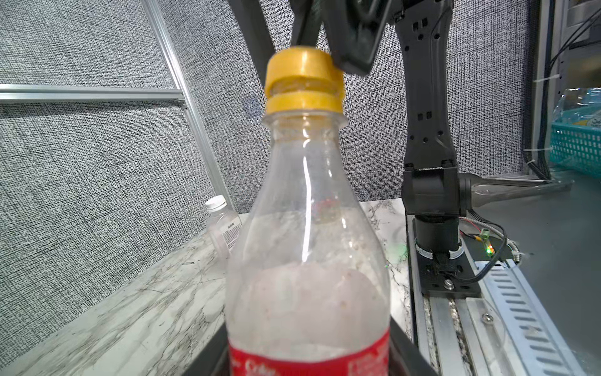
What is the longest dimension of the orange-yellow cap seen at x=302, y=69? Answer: 0.026 m
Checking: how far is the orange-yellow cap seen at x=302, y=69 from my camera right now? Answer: 0.064 m
